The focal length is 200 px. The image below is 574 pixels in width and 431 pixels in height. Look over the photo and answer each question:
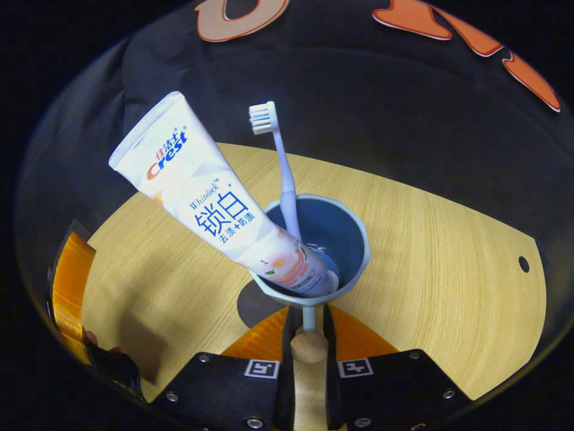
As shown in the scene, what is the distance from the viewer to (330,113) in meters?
0.295

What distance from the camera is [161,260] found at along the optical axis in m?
0.229

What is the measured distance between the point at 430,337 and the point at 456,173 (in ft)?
1.071

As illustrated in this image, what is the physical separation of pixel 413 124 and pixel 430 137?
0.040m

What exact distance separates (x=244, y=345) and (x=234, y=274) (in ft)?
0.438

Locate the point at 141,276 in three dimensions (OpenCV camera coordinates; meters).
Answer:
(-0.206, 0.092, 0.209)

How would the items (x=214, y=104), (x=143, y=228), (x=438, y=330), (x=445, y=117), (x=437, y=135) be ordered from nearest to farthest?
(x=438, y=330), (x=445, y=117), (x=437, y=135), (x=143, y=228), (x=214, y=104)

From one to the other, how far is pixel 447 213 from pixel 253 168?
1.206 feet

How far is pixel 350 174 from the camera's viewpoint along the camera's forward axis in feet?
1.112

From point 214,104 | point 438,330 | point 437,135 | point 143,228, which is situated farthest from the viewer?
point 214,104

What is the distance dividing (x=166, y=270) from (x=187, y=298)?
56 millimetres

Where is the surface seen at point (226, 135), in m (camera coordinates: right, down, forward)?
(-0.153, -0.224, 0.437)

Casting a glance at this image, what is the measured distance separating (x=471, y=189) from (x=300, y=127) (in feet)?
1.247

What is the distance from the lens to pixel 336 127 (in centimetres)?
31.9

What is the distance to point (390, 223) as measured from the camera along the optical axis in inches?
9.96

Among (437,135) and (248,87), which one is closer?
(437,135)

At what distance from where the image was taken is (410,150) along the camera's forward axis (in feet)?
0.937

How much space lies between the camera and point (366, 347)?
0.073m

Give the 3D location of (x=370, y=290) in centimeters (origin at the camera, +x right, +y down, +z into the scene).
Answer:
(9.0, 9.3, 18.8)

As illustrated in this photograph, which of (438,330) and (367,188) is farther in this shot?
(367,188)

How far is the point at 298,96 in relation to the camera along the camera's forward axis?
0.288 m

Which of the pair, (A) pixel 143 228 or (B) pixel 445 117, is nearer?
(B) pixel 445 117

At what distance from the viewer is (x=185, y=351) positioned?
5.59 inches
